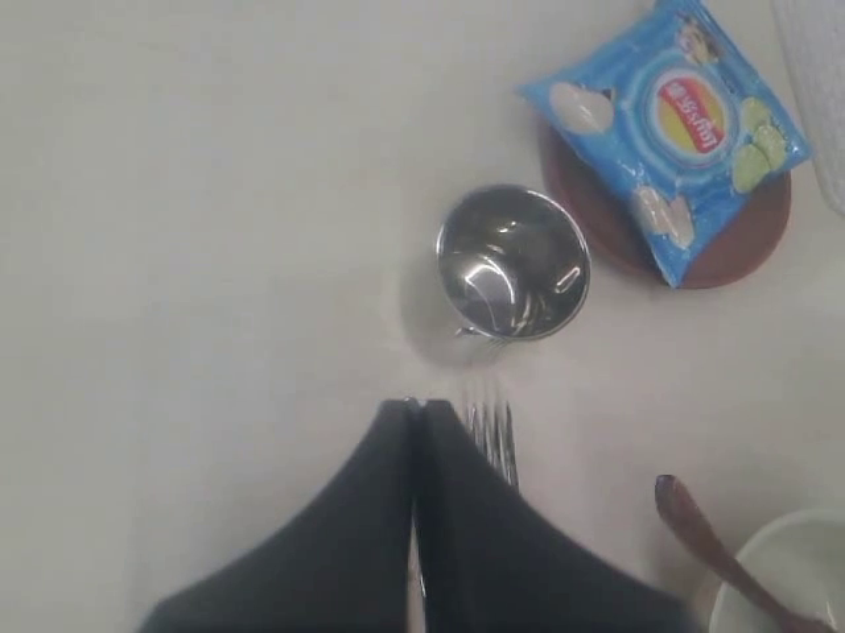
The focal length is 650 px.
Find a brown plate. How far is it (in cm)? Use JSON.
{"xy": [753, 236], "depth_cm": 38.0}
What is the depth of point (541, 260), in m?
0.300
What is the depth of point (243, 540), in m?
0.289
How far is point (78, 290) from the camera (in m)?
0.306
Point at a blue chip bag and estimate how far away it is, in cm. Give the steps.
Location: (667, 111)
Edge pixels: (608, 44), (738, 211)
Apparent size = sqrt((738 - 608)**2 + (211 - 44)**2) = 212 px
Actual size ~ 12.0 cm
Distance from the camera = focal length * actual size / apparent size = 650 * 12.0 / 212 = 36.8 cm
